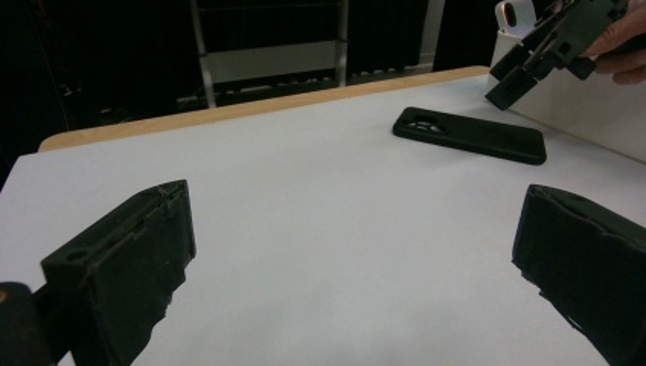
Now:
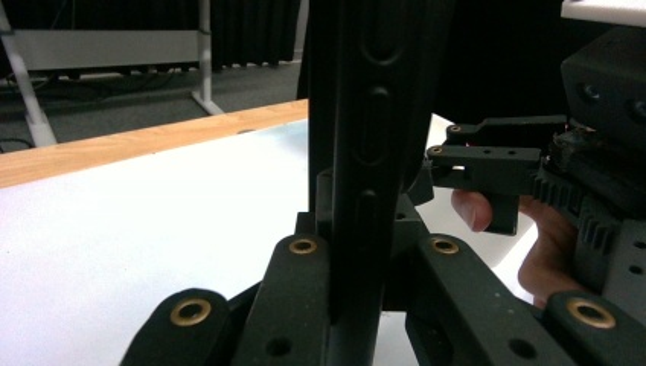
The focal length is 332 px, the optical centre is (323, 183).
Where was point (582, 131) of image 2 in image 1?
moved
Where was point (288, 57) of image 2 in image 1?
[414, 62]
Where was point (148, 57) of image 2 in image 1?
[295, 66]
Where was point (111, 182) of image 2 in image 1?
[325, 112]
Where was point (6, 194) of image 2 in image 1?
[262, 116]
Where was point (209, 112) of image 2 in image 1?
hidden
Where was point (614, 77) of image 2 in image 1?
moved
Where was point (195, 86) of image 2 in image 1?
hidden
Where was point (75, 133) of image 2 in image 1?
hidden
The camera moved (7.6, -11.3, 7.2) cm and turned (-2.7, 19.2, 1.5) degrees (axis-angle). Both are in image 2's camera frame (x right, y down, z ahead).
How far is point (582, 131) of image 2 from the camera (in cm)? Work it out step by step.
In image 1: it moved, so can't triangulate
Depth by eye ~ 13.9 cm
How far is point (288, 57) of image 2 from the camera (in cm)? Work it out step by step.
In image 1: (414, 62)
Lens distortion: small
Without the rotation = (414, 62) rotated by (2.7, -19.2, -1.5) degrees = (298, 47)
Shift in x = 298 - 288 = 10 px
Pixels from centre = 298 - 323 = -25 px
Depth = (focal length * move right - pixels from centre * move ahead) / shift = (332 * 7.6 - (-25) * 7.2) / 10 = (2523.2 - (-180)) / 10 = 2703.2 / 10 = 270.3 cm
